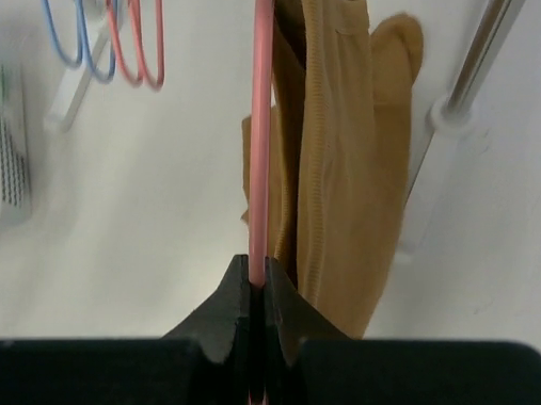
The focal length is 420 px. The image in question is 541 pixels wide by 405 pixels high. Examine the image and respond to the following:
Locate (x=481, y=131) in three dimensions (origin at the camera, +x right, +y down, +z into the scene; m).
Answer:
(0.255, -0.086, 0.507)

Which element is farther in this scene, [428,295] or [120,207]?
[120,207]

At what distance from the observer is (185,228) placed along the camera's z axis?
54.8cm

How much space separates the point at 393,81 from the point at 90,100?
1.410 feet

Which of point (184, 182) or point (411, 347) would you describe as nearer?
point (411, 347)

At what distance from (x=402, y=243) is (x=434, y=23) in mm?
294

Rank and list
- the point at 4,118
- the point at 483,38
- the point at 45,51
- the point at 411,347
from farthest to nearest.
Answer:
the point at 45,51 → the point at 4,118 → the point at 483,38 → the point at 411,347

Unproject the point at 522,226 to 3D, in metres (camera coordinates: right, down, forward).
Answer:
(0.288, 0.028, 0.479)

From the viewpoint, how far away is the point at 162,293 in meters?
0.536

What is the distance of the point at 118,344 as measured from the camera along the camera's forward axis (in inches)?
1.31

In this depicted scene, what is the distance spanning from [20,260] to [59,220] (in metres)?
0.080

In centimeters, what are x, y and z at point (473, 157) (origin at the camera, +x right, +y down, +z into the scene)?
(24.3, -5.4, 50.3)

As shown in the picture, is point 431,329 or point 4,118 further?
point 4,118

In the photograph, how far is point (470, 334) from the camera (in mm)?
466

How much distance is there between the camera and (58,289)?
56.2 centimetres

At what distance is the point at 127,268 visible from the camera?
0.551 meters

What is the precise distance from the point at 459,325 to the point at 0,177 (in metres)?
0.571

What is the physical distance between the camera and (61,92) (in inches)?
23.78

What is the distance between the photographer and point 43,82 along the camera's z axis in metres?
0.637

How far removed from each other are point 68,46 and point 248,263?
2.147 ft

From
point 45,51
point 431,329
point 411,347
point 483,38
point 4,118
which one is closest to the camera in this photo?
point 411,347

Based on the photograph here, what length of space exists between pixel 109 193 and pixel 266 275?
513 mm

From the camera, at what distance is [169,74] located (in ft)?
1.970
